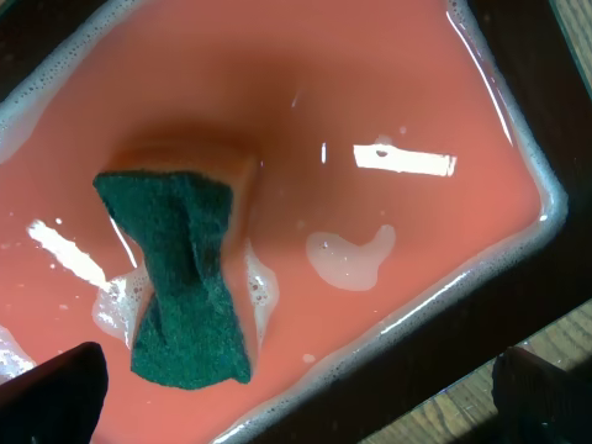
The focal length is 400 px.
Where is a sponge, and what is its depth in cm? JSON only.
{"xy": [172, 189], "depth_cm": 12.9}
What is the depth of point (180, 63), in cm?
13.7
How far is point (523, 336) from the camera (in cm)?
15.1
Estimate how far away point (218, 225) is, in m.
0.135
